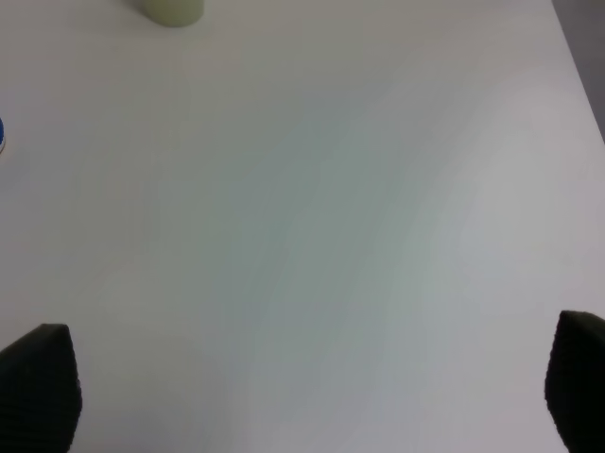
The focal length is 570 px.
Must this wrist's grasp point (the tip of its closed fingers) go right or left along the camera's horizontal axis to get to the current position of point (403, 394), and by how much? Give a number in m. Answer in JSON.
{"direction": "right", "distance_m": 0.055}

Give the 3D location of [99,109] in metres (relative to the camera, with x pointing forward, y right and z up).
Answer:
(0.448, -0.158, 0.091)

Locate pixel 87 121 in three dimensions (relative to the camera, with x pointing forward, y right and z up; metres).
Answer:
(0.440, -0.164, 0.080)

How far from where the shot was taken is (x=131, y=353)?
1.086 feet

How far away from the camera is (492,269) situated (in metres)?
0.400

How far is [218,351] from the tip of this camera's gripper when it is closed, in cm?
22.8

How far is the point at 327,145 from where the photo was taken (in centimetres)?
45.6

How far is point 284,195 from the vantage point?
0.418m

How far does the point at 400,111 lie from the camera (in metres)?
0.492

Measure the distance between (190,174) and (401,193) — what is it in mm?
157

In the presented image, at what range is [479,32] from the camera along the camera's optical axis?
1.906 feet

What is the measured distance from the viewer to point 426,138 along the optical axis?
1.559 ft

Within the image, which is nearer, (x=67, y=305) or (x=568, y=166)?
(x=67, y=305)

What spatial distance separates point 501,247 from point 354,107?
0.169 m

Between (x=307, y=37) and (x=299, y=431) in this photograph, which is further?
(x=307, y=37)

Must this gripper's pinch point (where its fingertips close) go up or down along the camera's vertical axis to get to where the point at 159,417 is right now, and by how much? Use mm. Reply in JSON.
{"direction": "down", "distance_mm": 72}

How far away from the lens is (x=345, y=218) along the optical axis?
41.2cm

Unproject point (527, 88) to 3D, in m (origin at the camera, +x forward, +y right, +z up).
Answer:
(0.534, 0.205, 0.128)

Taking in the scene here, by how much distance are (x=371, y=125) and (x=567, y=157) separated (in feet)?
0.542

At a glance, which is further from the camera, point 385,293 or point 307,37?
point 307,37

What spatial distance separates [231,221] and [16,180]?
0.148 m

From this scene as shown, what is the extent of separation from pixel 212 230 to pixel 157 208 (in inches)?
1.65

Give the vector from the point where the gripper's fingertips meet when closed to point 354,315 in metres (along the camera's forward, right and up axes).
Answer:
(0.244, 0.029, -0.026)

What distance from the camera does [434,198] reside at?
0.435 meters

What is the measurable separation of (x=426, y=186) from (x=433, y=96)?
0.361ft
